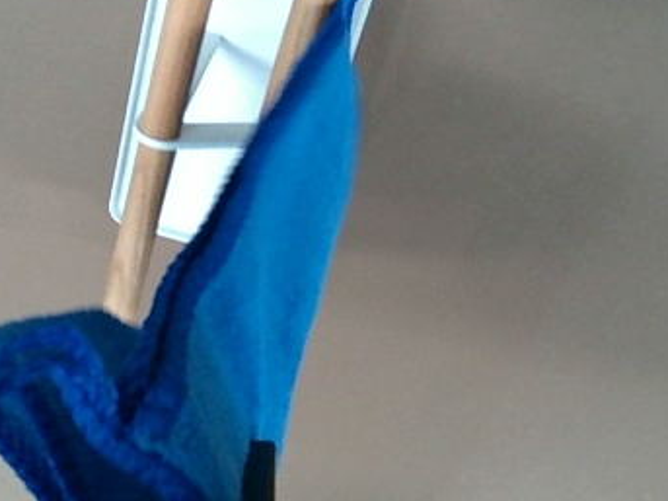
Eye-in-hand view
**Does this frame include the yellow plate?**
nope

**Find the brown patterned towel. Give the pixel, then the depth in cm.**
I'd need a view that shows the brown patterned towel, and this one doesn't.

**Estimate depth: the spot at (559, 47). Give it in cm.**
38.8 centimetres

